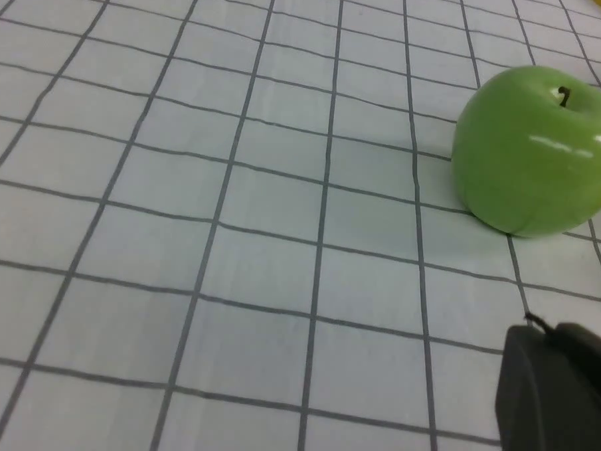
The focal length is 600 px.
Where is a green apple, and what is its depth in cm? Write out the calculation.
Position in the image: (543, 134)
Endpoints: (500, 229), (575, 78)
Size in the image = √((575 - 500)² + (229 - 78)²) = 169 px
Physical size ≈ 7.8 cm
Distance from the camera = focal length · physical size / size in the image = 600 · 7.8 / 169 = 27.7 cm
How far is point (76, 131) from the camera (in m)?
0.290
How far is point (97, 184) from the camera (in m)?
0.270
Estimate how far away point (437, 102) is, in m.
0.372
